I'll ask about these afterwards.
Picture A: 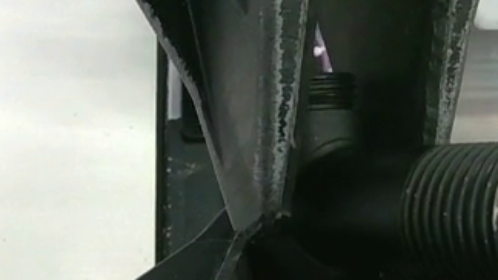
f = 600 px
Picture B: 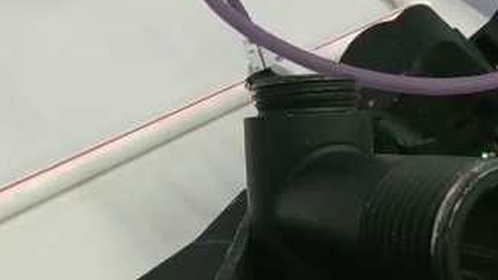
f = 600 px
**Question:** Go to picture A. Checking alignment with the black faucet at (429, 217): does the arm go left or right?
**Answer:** Right.

